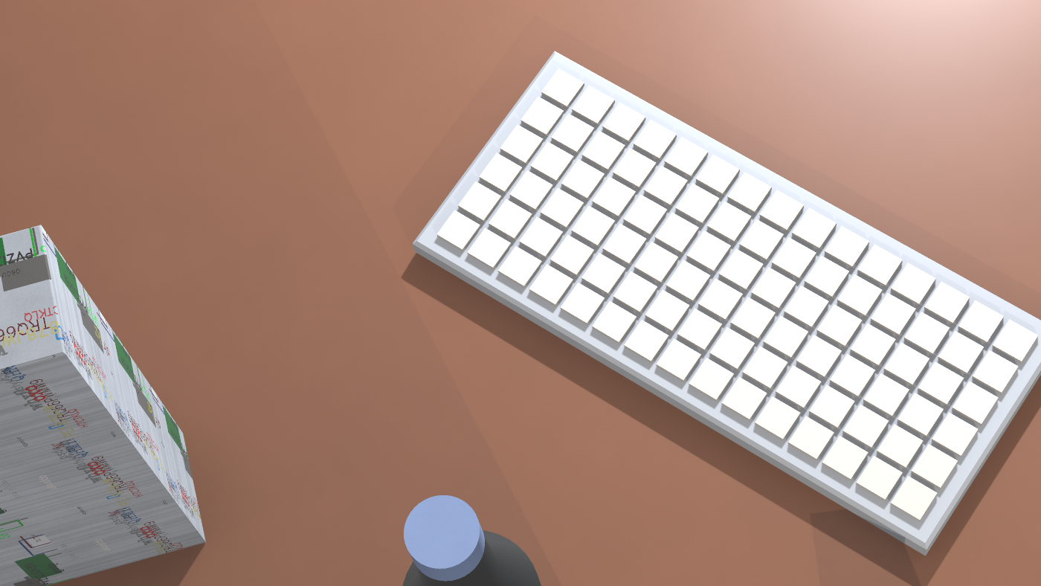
distance from camera to pixel (780, 211)? Roughly is fine.
Close to 4 feet.
What distance is pixel (671, 306) from the camera at? Roughly is fine.
Roughly 4 feet.
Pixel (678, 329) — depth? Roughly is fine.
Maybe 4 feet.
Find the distance between the keyboard @ (740, 299) and the camera. Roughly is fine.
Somewhere near 4 feet.
Where along the depth axis is pixel (115, 325), counting from the camera? Roughly is fine.
About 4 feet from the camera.
camera to pixel (961, 377) distance pls
Roughly is fine.
Depth: 4 feet.
